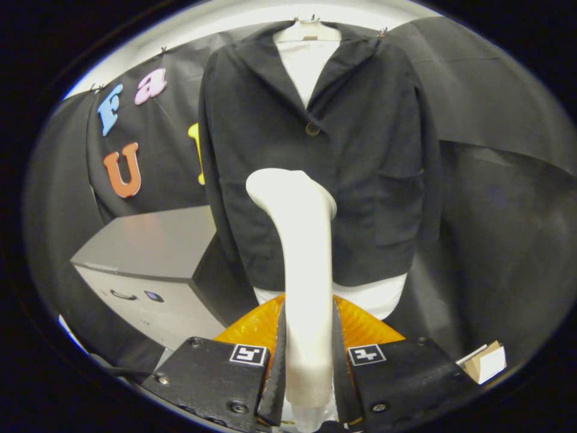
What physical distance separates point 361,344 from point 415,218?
313mm

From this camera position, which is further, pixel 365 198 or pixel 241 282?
pixel 241 282

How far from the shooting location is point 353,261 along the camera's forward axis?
0.341 m

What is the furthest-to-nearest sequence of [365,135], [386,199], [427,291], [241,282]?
1. [427,291]
2. [241,282]
3. [386,199]
4. [365,135]

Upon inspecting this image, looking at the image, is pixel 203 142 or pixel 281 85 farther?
pixel 203 142

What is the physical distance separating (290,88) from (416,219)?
1.113ft

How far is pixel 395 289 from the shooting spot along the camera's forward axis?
363 mm

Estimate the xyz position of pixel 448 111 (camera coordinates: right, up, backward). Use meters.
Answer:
(0.462, 0.375, -0.335)

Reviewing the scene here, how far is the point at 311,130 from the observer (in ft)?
0.850

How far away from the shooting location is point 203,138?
303 millimetres

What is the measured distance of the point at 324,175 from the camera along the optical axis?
0.942 feet

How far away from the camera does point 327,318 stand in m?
0.100

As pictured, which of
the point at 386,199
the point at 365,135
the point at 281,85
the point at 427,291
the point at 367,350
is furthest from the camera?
the point at 427,291

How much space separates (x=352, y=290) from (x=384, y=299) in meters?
0.090

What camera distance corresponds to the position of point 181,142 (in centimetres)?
67.5

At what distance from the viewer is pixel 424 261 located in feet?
2.215

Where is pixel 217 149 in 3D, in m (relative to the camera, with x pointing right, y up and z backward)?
(-0.121, 0.126, -0.289)

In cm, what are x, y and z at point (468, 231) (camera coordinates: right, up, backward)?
(55.8, -5.3, -40.6)

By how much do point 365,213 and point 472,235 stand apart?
0.449 m

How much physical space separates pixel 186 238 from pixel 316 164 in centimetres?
31.8

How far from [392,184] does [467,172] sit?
0.366m

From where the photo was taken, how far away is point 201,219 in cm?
46.0

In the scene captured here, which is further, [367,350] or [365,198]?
[365,198]
